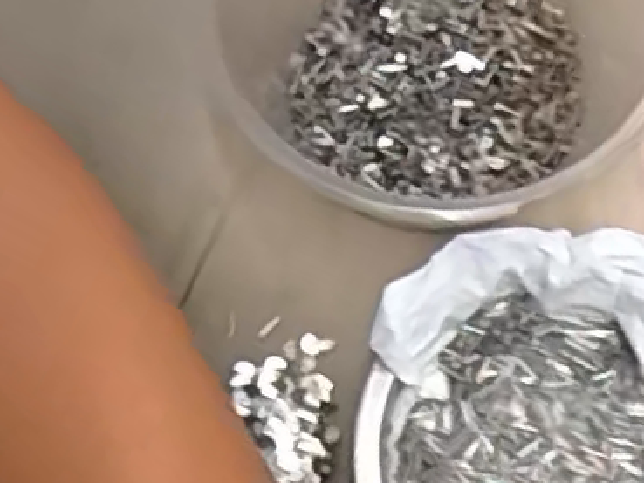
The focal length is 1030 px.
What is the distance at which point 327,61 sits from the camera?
359 millimetres

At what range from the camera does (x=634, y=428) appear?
32.0cm

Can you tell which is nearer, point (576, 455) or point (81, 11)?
point (576, 455)

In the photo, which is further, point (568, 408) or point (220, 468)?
point (568, 408)

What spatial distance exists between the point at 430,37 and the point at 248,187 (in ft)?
0.262

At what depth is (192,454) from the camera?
0.770 feet

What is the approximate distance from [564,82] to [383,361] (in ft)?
0.392

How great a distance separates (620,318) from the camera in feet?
1.037

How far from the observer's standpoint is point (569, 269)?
0.312 meters

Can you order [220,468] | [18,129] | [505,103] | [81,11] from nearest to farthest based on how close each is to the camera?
[220,468]
[18,129]
[505,103]
[81,11]

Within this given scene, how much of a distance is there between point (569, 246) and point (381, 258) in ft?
0.218

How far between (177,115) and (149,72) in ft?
0.069

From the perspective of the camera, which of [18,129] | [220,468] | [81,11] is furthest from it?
[81,11]

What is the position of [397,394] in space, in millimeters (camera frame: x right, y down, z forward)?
(23, 47, 317)

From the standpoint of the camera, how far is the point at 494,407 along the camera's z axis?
325 millimetres

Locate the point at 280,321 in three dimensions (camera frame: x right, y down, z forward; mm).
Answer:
(-13, 26, 339)

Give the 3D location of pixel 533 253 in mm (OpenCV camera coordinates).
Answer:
(64, 4, 312)

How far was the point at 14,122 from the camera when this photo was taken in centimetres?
26.8

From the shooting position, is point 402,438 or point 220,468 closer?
point 220,468

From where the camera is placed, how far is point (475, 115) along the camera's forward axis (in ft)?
1.113

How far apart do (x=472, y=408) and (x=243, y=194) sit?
104mm

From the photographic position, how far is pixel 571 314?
329mm

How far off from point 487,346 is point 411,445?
40 mm
